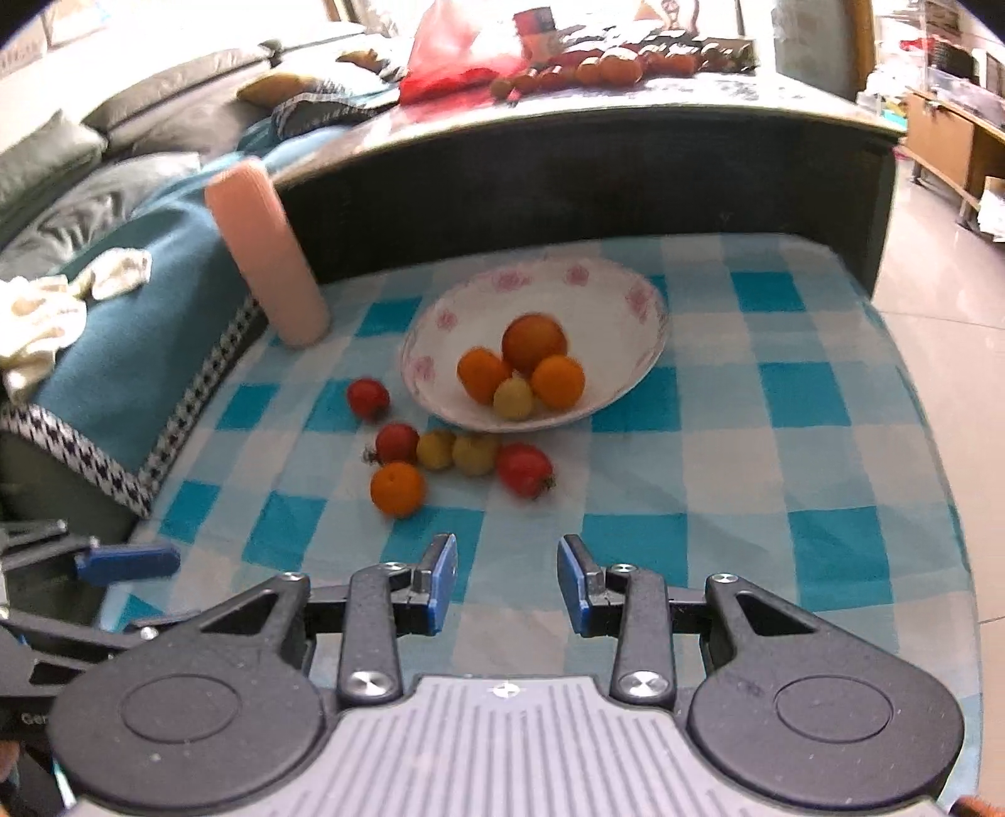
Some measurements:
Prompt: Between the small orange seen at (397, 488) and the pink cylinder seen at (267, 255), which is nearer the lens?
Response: The small orange.

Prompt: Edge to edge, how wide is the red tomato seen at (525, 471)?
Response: Roughly 3.3 centimetres.

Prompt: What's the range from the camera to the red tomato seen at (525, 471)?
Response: Roughly 25.3 centimetres.

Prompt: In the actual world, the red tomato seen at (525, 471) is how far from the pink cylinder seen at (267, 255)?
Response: Roughly 29.8 centimetres.

